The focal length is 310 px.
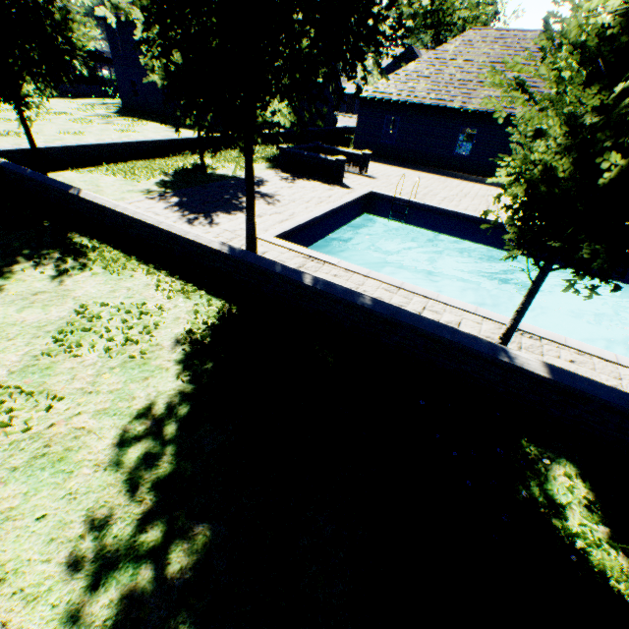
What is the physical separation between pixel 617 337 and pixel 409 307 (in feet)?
26.4

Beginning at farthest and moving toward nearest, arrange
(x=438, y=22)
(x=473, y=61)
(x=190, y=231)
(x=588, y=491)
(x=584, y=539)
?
(x=438, y=22) → (x=473, y=61) → (x=190, y=231) → (x=588, y=491) → (x=584, y=539)

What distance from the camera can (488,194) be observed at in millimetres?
16406

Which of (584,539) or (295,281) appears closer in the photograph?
(584,539)

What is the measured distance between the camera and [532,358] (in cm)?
434

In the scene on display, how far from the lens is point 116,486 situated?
3.29 m

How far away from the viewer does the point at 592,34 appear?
104 inches

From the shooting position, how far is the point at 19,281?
19.8 ft

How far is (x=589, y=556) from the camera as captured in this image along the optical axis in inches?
124

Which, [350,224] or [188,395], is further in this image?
[350,224]

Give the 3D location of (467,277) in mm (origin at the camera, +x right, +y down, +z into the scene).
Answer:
(6351, -1532, 13070)

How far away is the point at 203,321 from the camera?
18.1 feet

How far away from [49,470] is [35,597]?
45.6 inches

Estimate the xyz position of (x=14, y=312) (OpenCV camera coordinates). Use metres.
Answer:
(-5.08, -0.04, 5.32)

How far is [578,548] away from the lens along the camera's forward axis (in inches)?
127

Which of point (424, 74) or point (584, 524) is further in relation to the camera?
point (424, 74)

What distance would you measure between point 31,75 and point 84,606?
13764 millimetres

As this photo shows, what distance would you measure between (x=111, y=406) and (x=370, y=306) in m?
3.90

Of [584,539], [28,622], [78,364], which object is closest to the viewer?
[28,622]

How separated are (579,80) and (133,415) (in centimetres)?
600

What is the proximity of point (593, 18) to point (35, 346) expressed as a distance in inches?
303

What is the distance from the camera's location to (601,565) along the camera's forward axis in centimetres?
308

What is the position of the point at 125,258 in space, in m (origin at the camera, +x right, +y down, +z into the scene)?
(-4.31, -1.26, 7.16)
